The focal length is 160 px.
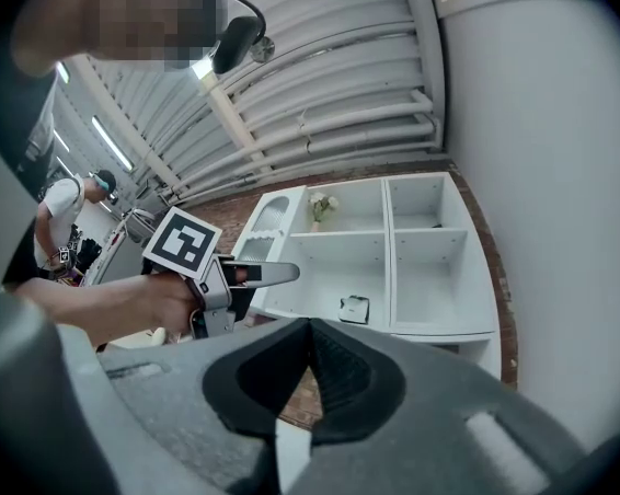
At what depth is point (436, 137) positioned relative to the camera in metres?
0.93

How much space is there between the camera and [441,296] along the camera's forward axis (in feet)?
1.92

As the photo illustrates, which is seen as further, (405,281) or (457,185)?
(457,185)

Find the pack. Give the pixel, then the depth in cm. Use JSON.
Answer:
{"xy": [354, 309], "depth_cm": 46.0}

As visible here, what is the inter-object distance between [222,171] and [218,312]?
2232 mm

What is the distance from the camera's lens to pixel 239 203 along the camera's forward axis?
1.89 meters

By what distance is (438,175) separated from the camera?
2.005 ft

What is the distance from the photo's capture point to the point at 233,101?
4.409 ft

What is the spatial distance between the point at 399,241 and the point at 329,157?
3.766ft

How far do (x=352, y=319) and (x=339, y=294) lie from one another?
13.16 inches

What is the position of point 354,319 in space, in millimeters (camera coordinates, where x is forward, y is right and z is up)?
(446, 125, -205)

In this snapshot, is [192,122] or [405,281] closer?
[405,281]

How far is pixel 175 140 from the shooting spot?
6.263 ft

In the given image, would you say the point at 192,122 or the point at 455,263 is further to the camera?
the point at 192,122

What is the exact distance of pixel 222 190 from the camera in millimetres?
2089

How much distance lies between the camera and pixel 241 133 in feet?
5.05

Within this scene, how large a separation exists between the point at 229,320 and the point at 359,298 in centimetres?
38.6

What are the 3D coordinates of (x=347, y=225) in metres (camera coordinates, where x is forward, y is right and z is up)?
(0.967, 0.227, 0.133)
